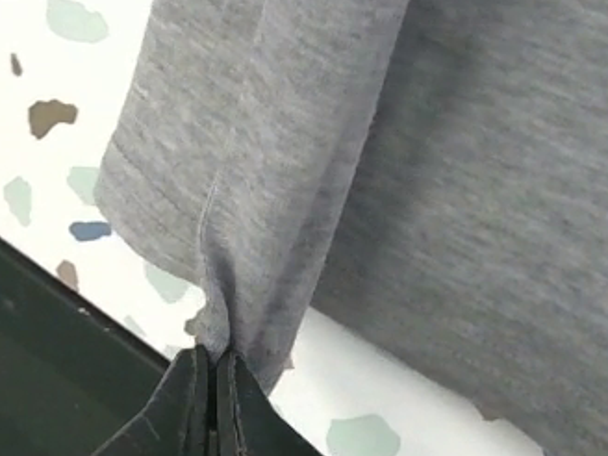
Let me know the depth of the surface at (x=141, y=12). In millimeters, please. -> It's about 177 mm away.
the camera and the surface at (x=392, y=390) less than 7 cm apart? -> no
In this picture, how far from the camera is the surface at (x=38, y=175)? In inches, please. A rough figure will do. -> 8 in or so.
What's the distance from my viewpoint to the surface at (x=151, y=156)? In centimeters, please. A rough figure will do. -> About 18 cm.
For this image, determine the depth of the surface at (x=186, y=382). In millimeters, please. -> About 119 mm from the camera.
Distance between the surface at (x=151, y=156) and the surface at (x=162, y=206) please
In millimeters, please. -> About 13 mm, straight-line.
